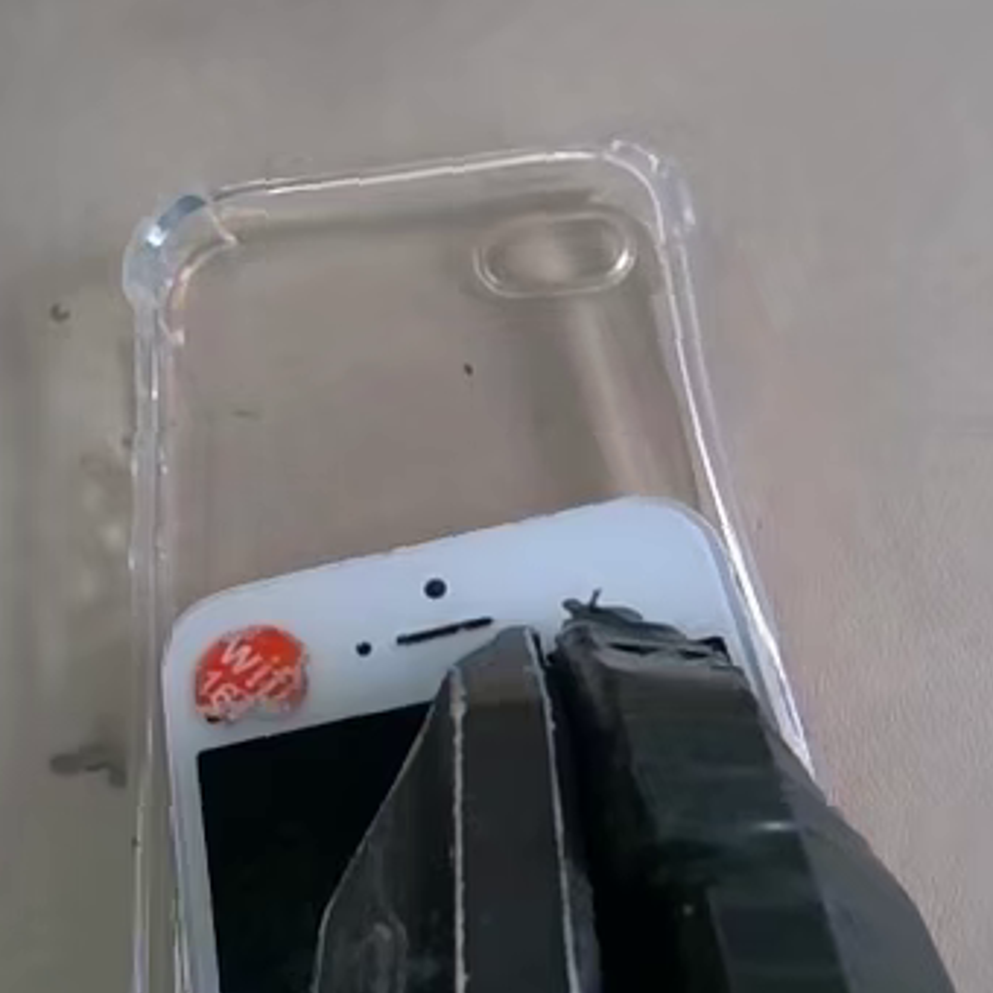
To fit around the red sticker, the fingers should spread 11 mm.
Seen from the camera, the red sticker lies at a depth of 112 mm.
